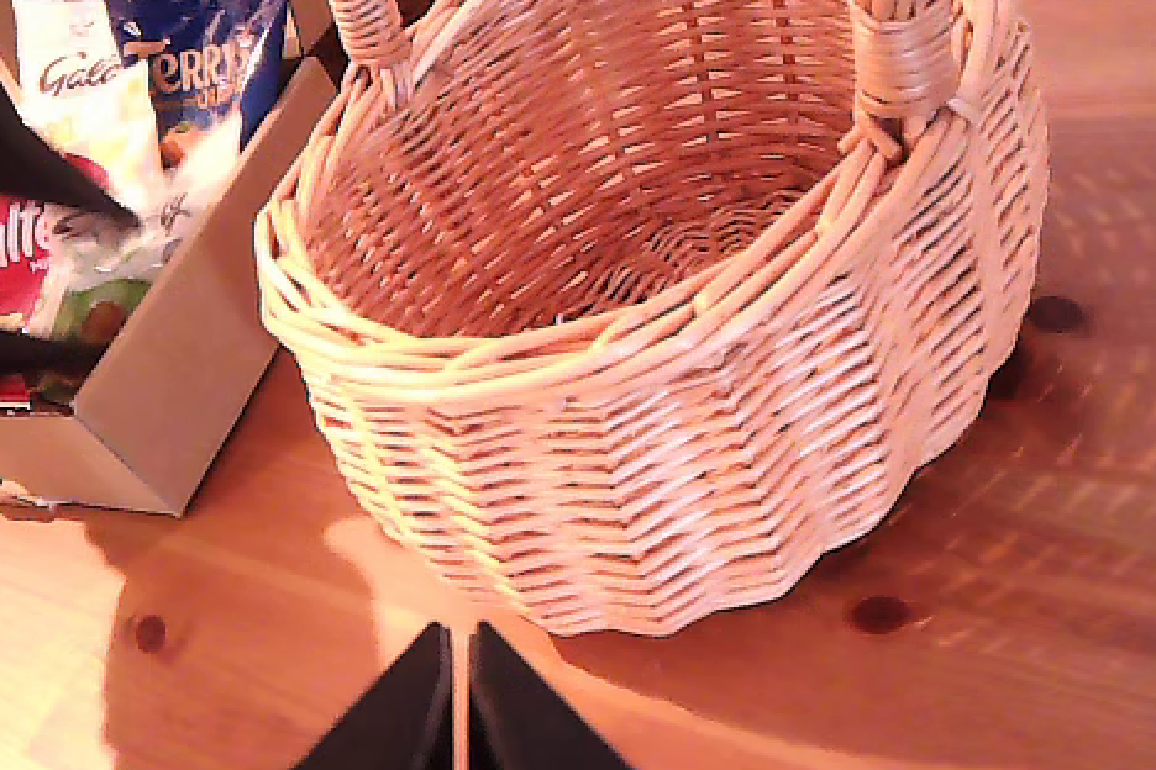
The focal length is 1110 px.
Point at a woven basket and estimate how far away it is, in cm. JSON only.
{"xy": [700, 420], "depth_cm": 24.3}
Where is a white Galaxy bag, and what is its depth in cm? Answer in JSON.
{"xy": [80, 85], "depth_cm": 54.0}
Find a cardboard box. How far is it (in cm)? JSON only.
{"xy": [166, 368], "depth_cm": 43.2}
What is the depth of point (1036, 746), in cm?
26.0
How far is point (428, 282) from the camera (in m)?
0.36
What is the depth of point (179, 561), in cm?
42.3
